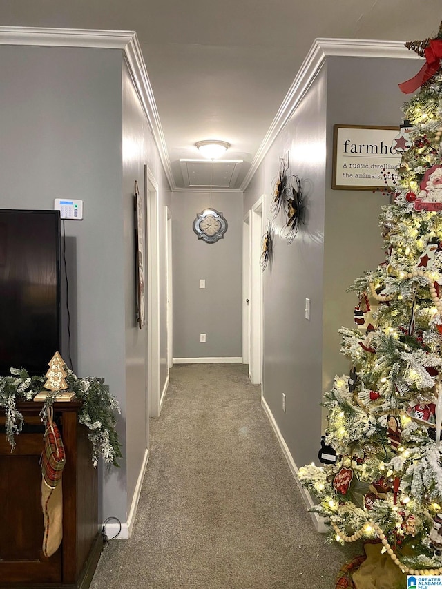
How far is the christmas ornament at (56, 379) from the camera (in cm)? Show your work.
Edge pixels: (57, 351), (36, 402)
Real span ≈ 23.2 cm
Span in pixels = √((57 − 36)² + (402 − 351)²) = 55 px
Focal length ≈ 440 px
Distance = focal length × real span ÷ span in pixels = 440 × 23.2 ÷ 55 = 185.6 cm
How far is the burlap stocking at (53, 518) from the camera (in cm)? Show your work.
Edge pixels: (43, 478), (45, 556)
Real span ≈ 31.3 cm
Span in pixels = √((45 − 43)² + (556 − 478)²) = 78 px
Distance = focal length × real span ÷ span in pixels = 440 × 31.3 ÷ 78 = 176.6 cm
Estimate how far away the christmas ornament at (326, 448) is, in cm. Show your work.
Edge pixels: (325, 435), (325, 464)
Real span ≈ 13.0 cm
Span in pixels = 464 − 435 = 29 px
Distance = focal length × real span ÷ span in pixels = 440 × 13.0 ÷ 29 = 197.2 cm
